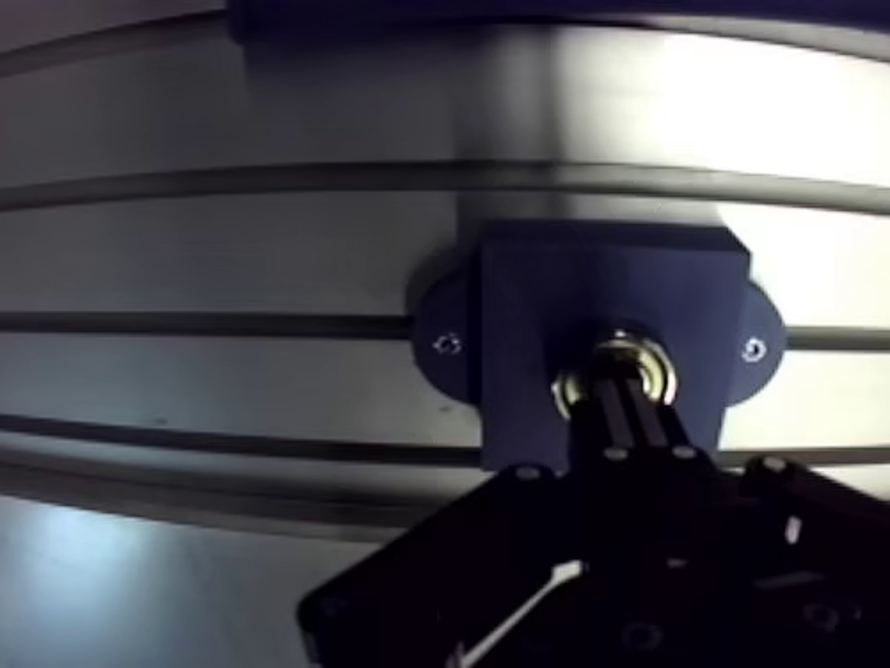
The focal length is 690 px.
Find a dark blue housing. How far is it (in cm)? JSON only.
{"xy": [530, 302], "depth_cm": 18.6}
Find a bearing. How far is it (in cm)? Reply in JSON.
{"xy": [640, 357], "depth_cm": 18.1}
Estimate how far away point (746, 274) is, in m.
0.18
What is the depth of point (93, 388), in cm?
23.3
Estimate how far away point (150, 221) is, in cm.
20.3
